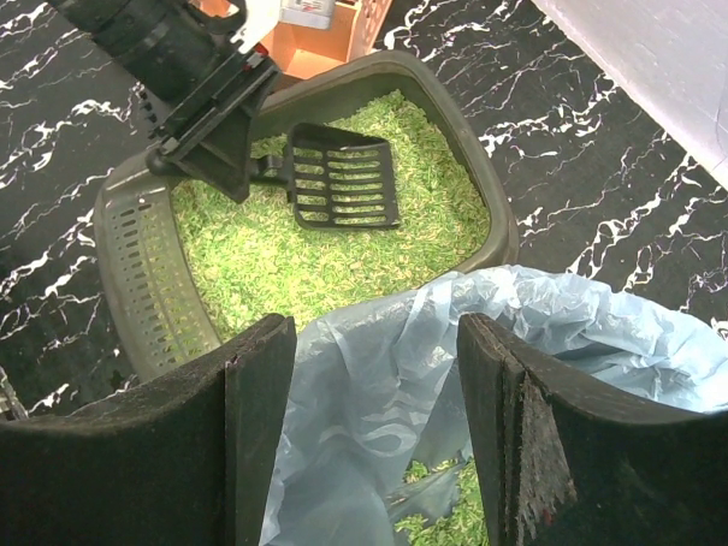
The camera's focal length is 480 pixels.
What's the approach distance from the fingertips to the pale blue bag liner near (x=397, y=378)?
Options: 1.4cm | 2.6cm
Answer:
1.4cm
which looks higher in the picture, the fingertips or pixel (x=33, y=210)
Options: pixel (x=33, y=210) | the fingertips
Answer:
pixel (x=33, y=210)
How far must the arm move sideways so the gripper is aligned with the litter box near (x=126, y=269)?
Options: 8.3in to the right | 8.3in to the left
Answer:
8.3in to the left
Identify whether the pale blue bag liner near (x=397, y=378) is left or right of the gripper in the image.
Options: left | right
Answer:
right
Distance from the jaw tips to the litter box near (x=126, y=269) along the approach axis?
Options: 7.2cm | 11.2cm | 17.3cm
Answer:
17.3cm
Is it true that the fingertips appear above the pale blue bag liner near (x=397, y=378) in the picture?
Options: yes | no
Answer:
yes
